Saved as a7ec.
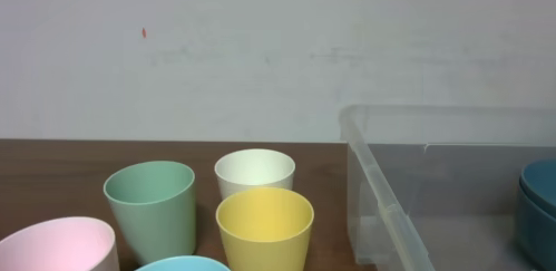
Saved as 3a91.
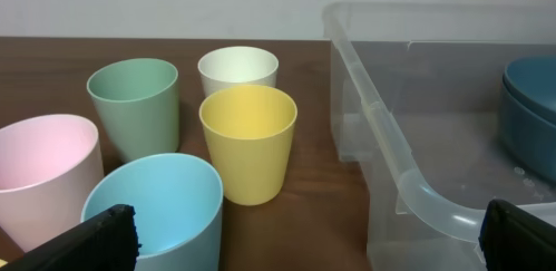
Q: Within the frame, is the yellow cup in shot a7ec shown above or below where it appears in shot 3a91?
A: Below
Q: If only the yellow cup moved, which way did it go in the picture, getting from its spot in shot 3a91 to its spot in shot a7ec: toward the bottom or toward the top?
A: Toward the bottom
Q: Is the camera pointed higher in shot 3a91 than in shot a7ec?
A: No
